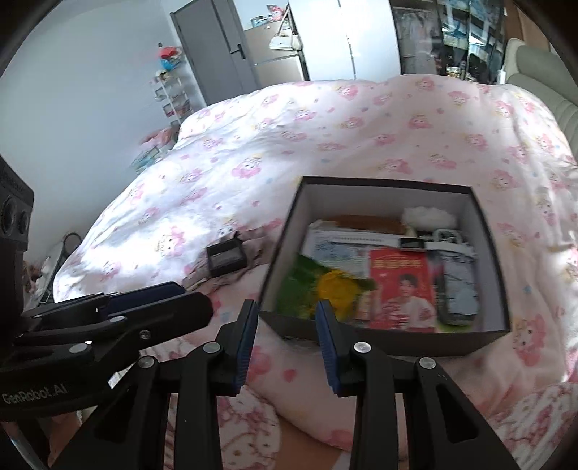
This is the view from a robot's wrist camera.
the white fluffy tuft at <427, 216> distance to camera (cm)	29.6
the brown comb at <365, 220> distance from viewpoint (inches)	14.2
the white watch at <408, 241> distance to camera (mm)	293
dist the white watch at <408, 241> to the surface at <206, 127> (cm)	103.0
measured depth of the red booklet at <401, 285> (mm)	261
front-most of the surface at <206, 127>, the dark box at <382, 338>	dark box at <382, 338>
